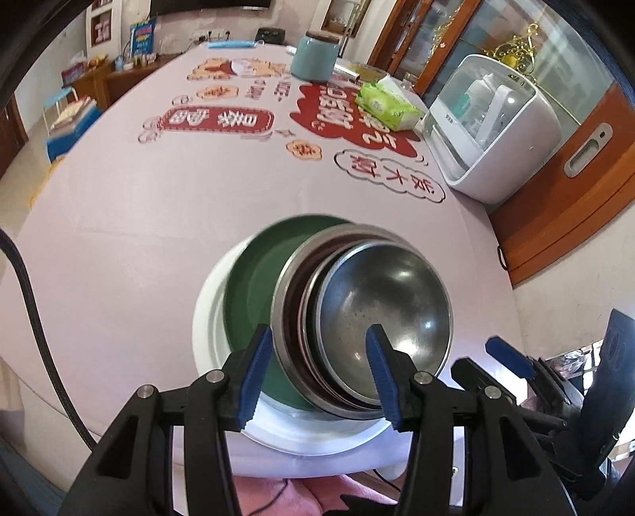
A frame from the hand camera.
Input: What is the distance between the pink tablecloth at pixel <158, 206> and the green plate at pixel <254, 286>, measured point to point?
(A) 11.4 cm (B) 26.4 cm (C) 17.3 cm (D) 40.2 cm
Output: C
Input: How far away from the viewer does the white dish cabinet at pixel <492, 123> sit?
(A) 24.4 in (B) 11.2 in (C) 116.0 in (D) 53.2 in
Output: B
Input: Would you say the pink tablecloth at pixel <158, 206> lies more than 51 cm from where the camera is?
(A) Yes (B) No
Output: B
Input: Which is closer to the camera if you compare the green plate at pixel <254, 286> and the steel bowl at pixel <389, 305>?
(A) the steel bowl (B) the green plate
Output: A
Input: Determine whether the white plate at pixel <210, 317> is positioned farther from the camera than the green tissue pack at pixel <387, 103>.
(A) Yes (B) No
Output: B
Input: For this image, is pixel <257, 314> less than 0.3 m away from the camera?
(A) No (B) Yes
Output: B
